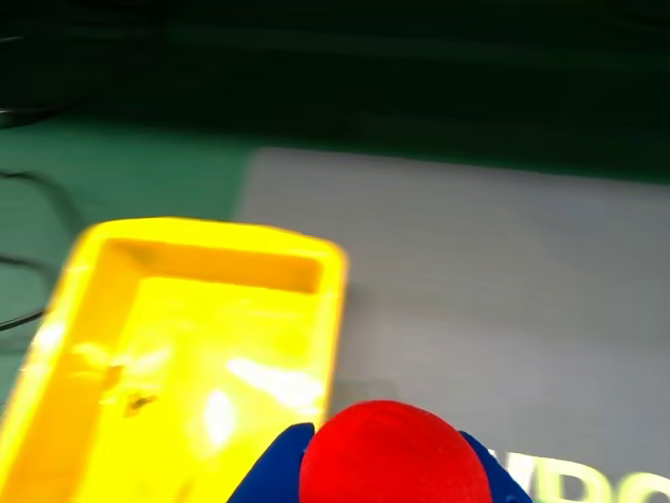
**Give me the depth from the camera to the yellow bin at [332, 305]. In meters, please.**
0.176

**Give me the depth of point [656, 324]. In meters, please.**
0.207

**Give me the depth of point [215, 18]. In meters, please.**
0.311

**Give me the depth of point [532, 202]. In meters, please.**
0.239

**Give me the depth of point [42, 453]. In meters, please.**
0.162

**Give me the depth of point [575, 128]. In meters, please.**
0.258

